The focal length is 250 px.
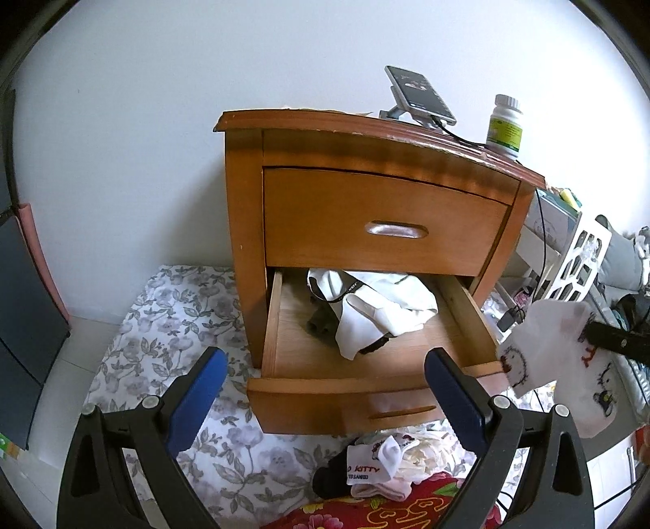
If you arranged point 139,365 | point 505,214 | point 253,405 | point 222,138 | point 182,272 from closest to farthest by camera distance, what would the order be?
1. point 253,405
2. point 505,214
3. point 139,365
4. point 222,138
5. point 182,272

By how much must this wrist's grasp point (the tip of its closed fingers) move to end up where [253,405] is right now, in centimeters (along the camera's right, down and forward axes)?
(-7.5, 9.9, 10.4)

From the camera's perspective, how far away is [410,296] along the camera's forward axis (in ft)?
1.281

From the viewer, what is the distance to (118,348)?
1.562ft

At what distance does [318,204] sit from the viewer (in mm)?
311

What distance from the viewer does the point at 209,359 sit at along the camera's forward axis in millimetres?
98

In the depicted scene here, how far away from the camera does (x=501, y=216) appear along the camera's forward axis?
12.77 inches

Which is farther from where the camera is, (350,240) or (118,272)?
(118,272)

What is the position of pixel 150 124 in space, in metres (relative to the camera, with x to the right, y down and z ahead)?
(-0.493, -0.440, 0.478)

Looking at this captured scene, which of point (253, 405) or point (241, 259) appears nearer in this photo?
point (253, 405)

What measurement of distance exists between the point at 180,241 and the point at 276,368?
62.4cm

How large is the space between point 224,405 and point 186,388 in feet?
1.461

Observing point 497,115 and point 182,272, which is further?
point 182,272

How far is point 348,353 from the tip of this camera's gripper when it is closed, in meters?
0.215

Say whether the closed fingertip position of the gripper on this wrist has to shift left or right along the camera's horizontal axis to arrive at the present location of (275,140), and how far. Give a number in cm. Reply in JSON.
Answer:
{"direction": "left", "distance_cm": 5.6}

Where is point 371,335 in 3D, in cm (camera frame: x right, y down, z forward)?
(6.9, 8.1, 35.2)

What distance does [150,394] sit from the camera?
1.348 ft

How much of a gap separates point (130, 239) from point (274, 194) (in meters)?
0.766

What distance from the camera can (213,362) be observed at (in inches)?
3.92

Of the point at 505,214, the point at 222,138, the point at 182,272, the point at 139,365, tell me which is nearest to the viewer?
the point at 505,214

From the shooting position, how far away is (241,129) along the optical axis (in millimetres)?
235

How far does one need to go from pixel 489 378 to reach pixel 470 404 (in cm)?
25.6

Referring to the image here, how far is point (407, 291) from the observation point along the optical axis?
0.391m

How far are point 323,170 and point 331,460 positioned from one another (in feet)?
1.534

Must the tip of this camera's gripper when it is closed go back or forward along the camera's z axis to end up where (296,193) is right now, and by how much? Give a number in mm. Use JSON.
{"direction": "forward", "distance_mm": 169}

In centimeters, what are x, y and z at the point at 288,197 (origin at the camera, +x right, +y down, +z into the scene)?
(-4.6, -10.3, 30.3)

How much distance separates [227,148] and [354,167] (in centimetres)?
15.4
